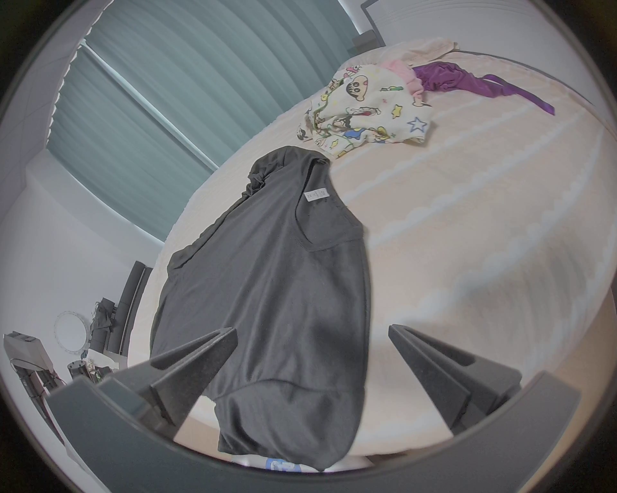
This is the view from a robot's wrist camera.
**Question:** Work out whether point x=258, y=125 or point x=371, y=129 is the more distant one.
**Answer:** Point x=258, y=125.

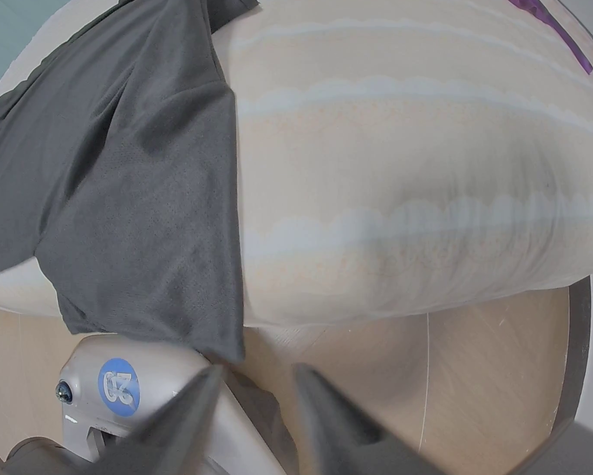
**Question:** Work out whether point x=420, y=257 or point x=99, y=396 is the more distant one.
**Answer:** Point x=99, y=396.

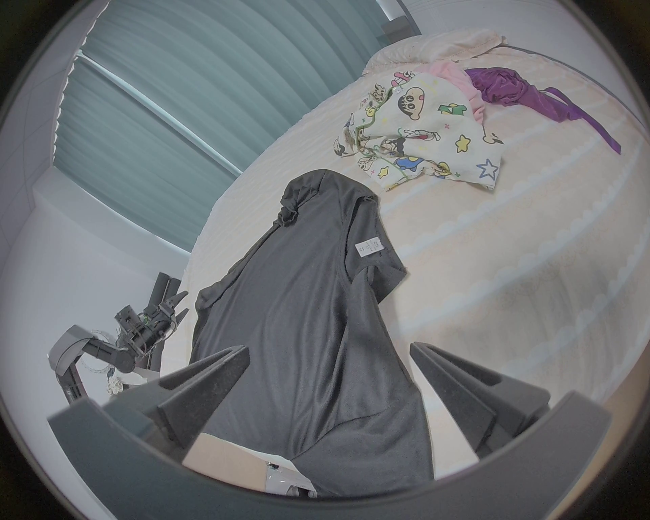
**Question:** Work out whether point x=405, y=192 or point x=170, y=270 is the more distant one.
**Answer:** Point x=170, y=270.

